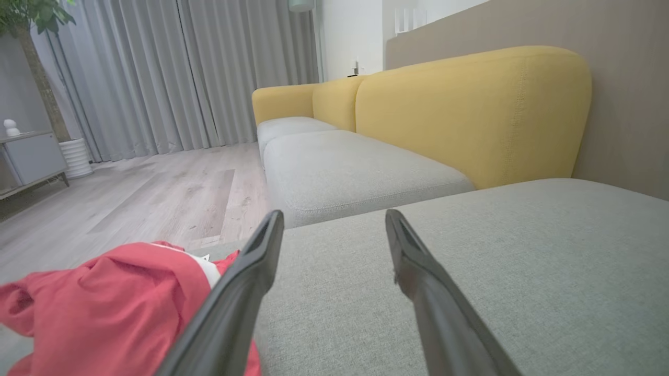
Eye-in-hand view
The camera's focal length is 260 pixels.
The distance from the camera to the garment at pixel x=105, y=308 is 0.17 metres.
The distance of the garment at pixel x=105, y=308 from point x=111, y=204 is about 2.02 metres.
From the lens, point x=361, y=141 is about 1.19 metres away.
For point x=111, y=204 versus point x=424, y=46, closer to the camera is point x=424, y=46.
The estimated depth of point x=608, y=362 from the camera is 0.20 metres.
